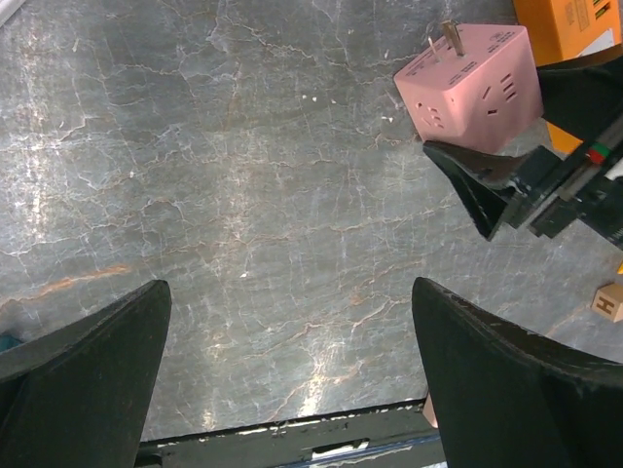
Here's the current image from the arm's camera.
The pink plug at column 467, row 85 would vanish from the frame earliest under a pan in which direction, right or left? left
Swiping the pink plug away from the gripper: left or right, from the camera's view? right
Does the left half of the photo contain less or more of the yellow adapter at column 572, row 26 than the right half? less
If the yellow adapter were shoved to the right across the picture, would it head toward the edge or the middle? the edge
